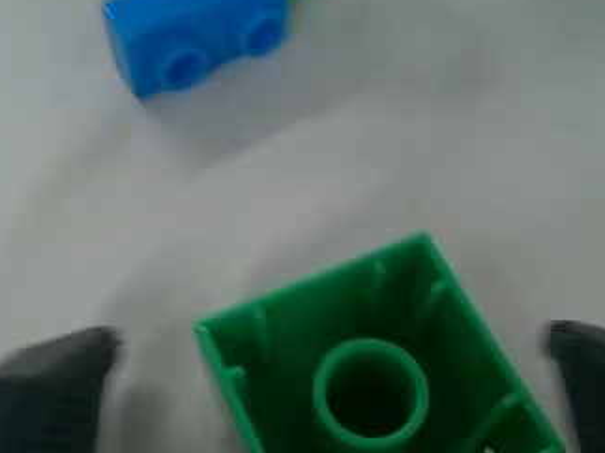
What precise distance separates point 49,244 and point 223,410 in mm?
41

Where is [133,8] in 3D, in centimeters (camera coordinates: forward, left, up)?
(12.6, 2.8, 3.6)

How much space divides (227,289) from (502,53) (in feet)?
0.241

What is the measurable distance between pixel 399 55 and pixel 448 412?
0.247 feet

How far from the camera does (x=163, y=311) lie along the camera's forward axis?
0.376 ft

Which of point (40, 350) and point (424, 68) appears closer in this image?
point (40, 350)

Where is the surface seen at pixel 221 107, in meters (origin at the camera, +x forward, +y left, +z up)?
(0.138, 0.015, 0.022)

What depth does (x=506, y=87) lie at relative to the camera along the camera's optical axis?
0.468ft

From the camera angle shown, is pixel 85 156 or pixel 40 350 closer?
pixel 40 350

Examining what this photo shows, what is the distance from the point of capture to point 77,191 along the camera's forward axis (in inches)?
4.97

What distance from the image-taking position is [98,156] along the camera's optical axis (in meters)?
0.130

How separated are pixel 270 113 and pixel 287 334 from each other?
0.185 ft

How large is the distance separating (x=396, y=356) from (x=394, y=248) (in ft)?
0.046

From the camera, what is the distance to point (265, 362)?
9.2 centimetres

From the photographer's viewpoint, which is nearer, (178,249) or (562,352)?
(562,352)

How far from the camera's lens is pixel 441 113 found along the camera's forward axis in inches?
5.48

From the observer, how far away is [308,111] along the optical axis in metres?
0.139

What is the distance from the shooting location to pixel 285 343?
95mm

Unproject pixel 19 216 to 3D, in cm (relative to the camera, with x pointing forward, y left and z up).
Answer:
(12.2, 4.7, 0.2)

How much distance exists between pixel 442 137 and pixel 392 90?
0.046 ft

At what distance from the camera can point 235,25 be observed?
134 mm
